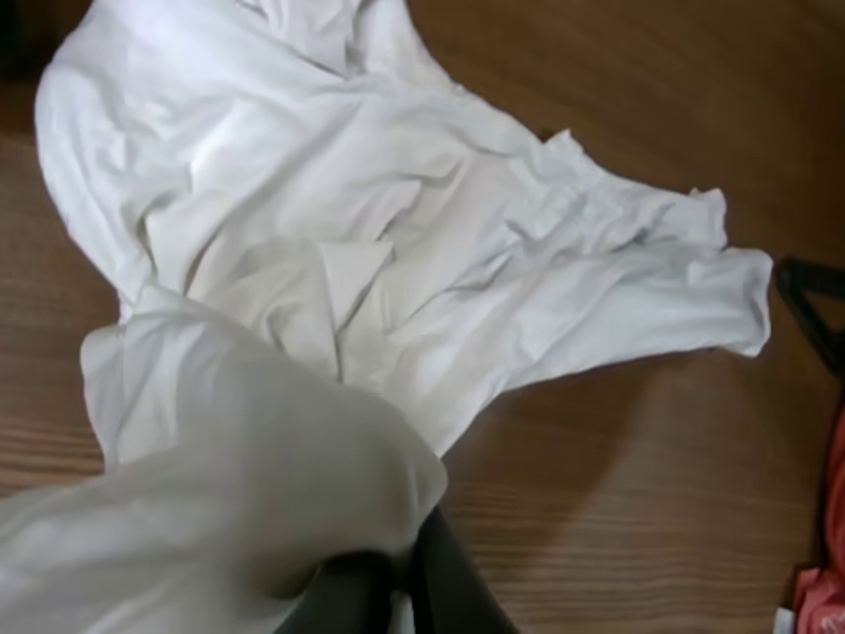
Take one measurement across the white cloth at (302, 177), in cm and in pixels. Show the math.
Actual span ≈ 46.8 cm
Opposite edges: (48, 72), (707, 346)
Apparent span = √((707 - 48)² + (346 - 72)²) = 714 px
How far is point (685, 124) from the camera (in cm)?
48.7
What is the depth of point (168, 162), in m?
0.290
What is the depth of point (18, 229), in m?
0.265
